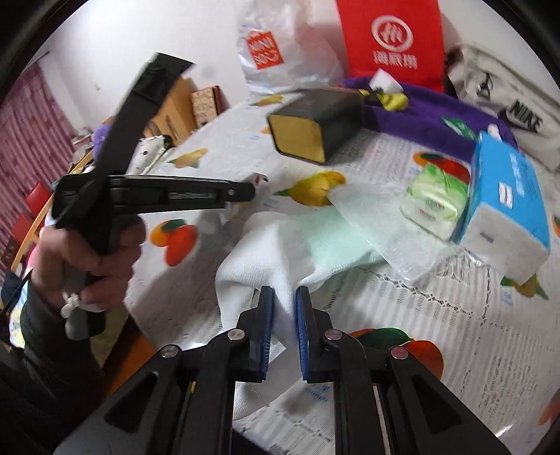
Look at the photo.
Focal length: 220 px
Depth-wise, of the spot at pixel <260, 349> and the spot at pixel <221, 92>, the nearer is the spot at pixel <260, 349>.
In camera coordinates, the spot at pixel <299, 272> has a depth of 13.0 cm.
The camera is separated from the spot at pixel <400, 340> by 12.1 cm.
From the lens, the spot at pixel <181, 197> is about 11.9 cm away.
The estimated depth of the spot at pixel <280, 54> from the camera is 34.0 cm.
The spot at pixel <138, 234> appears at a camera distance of 13.5 cm.
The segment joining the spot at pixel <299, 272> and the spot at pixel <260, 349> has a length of 6.5 cm.
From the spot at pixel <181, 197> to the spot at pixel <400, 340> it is 17.1 cm.
